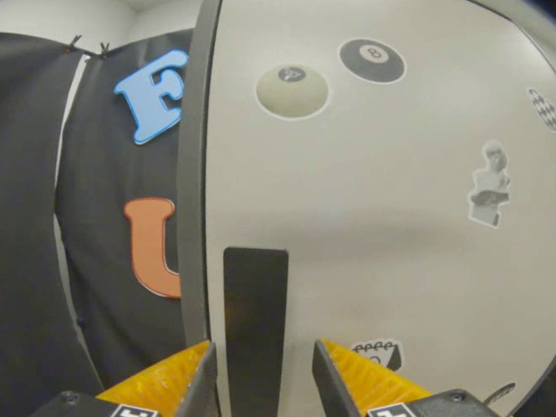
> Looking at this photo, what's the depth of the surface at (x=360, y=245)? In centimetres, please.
15.0
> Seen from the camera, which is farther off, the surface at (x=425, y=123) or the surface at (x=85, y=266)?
surface at (x=85, y=266)
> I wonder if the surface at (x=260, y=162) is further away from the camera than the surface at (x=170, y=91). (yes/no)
No.
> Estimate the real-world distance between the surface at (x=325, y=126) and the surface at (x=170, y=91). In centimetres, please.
74.9
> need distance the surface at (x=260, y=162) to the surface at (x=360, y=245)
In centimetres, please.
7.9
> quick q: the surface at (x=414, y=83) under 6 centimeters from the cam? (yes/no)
No.
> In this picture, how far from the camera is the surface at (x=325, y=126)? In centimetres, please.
15.4
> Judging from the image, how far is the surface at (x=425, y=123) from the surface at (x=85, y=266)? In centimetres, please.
89.3
